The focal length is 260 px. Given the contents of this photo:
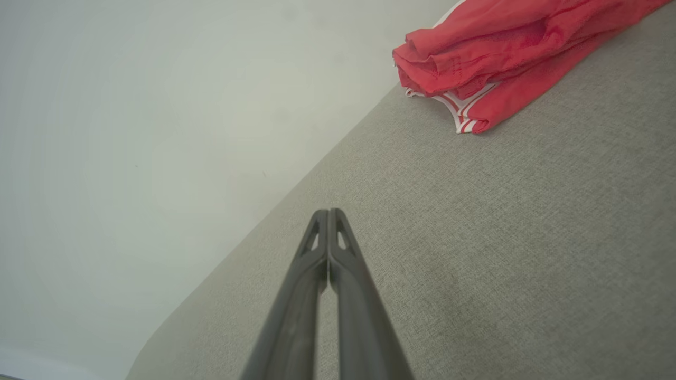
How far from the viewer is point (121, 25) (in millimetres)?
458

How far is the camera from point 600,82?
189 mm

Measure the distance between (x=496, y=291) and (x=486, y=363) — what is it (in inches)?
1.62

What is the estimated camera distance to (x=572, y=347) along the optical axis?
12.1cm

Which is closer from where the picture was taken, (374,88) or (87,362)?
(374,88)

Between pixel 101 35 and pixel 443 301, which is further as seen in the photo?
pixel 101 35

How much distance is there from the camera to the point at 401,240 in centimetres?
22.8

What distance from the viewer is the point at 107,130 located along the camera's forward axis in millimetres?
545

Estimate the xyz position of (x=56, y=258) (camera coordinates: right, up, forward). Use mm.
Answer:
(-779, -192, 685)

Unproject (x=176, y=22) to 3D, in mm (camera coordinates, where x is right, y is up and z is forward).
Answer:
(-300, 312, 472)

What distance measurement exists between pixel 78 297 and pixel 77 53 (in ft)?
2.397

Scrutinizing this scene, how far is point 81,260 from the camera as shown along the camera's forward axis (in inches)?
27.62

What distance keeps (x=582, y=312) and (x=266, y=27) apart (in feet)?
1.943

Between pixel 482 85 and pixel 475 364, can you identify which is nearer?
pixel 475 364

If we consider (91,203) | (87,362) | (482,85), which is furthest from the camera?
(87,362)

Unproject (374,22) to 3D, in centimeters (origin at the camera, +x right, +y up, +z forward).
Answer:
(7.7, 34.0, 52.2)

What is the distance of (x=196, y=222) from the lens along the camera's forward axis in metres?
0.698

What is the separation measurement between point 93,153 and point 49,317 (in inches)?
26.37

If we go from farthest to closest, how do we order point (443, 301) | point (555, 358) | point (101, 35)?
point (101, 35), point (443, 301), point (555, 358)

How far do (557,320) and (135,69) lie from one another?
27.63 inches

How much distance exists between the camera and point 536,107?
216mm

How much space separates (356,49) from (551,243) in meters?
0.517

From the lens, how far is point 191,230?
0.708 metres
